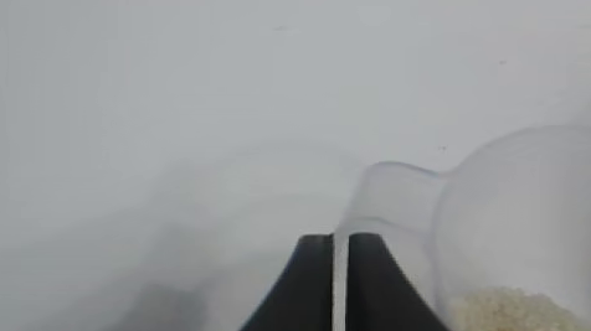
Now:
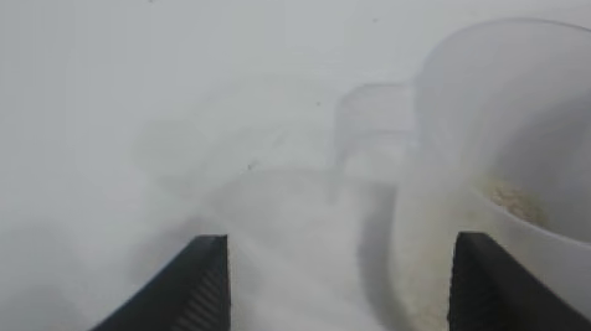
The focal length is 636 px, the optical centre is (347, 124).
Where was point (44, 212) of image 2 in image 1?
[155, 242]
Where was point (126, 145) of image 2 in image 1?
[236, 180]
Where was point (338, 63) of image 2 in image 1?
[449, 108]
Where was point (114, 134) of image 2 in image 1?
[226, 167]
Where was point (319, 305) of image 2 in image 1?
out of view
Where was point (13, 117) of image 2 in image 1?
[131, 142]
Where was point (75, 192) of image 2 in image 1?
[185, 224]
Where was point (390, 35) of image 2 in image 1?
[503, 81]
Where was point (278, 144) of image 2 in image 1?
[386, 190]
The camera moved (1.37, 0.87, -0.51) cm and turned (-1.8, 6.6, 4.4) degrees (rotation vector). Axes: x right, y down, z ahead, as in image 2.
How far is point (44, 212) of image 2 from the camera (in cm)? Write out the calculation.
Same point in image 1: (155, 242)
Lens distortion: small
Without the rotation = (155, 242) rotated by (1.8, -6.6, -4.4) degrees = (83, 244)
Shift in x = 83 - 44 = 39 px
Pixels from centre = 83 - 347 = -264 px
Depth = (focal length * move right - pixels from centre * move ahead) / shift = (636 * 1.37 - (-264) * (-0.51)) / 39 = (871.32 - 134.64) / 39 = 736.68 / 39 = 18.9 cm
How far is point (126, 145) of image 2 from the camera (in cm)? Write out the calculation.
Same point in image 1: (236, 180)
Lens distortion: small
Without the rotation = (236, 180) rotated by (1.8, -6.6, -4.4) degrees = (163, 173)
Shift in x = 163 - 126 = 37 px
Pixels from centre = 163 - 347 = -184 px
Depth = (focal length * move right - pixels from centre * move ahead) / shift = (636 * 1.37 - (-184) * (-0.51)) / 37 = (871.32 - 93.84) / 37 = 777.48 / 37 = 21.0 cm
